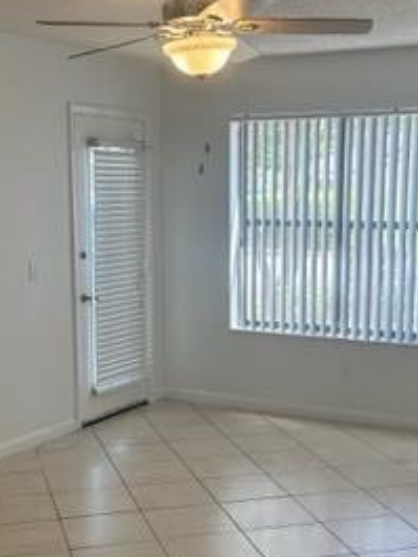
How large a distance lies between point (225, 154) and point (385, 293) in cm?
147

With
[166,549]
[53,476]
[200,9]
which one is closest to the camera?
[200,9]

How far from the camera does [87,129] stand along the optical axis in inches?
228

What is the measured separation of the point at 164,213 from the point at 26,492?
8.48 ft

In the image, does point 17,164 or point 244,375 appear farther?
point 244,375

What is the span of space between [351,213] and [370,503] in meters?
2.10

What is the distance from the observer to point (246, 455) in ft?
17.4

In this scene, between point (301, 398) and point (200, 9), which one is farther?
point (301, 398)

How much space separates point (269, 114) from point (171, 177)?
2.84 ft

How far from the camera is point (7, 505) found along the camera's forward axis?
4.42 meters

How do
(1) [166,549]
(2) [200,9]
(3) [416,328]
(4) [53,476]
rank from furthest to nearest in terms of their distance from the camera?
(3) [416,328], (4) [53,476], (1) [166,549], (2) [200,9]

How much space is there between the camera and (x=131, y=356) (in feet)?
20.8

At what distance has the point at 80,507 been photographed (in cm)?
439

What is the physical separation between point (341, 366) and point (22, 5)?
309 cm

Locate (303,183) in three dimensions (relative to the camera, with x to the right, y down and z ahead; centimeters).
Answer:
(63, -62, 608)

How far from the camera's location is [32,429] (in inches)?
215

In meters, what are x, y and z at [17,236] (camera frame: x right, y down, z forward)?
(-1.09, -0.23, 5.27)

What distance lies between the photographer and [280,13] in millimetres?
4435

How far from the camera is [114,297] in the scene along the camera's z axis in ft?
20.0

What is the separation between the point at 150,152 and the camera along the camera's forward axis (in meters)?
6.43

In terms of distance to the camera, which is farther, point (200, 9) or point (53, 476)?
point (53, 476)

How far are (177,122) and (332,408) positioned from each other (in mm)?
2266

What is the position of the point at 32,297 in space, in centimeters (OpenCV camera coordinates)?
(-104, 12, 541)
